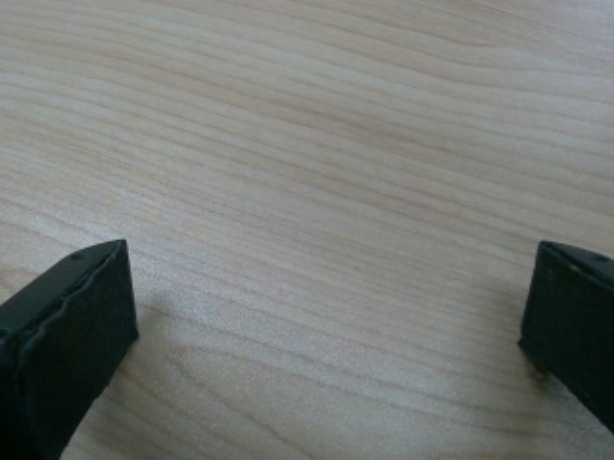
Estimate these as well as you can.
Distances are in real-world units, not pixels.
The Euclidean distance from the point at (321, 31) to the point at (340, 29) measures 0.7 centimetres.
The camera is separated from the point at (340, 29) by 14.3 centimetres.
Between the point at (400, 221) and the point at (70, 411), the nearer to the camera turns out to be the point at (70, 411).
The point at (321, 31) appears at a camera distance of 14.2 centimetres.
